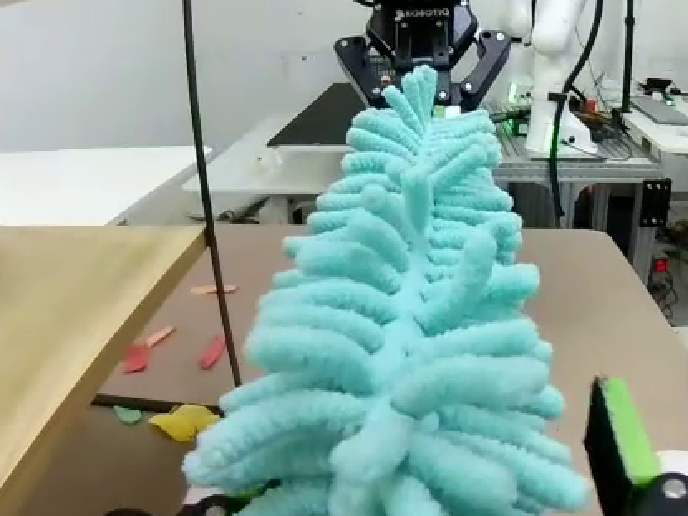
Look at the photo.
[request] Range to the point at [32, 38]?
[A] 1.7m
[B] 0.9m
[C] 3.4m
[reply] [A]
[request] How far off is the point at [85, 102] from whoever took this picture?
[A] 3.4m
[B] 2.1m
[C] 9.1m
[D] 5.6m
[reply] [B]
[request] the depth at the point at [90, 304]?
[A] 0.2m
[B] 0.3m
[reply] [B]
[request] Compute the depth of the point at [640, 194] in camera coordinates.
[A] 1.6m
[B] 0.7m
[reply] [A]
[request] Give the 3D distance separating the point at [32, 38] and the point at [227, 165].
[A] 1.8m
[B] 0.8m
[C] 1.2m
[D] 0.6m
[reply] [B]
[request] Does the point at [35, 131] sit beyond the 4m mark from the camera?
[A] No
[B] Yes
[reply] [A]
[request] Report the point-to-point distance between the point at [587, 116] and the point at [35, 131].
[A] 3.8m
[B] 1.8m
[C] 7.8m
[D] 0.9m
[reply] [B]
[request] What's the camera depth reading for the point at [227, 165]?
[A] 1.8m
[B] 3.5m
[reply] [A]
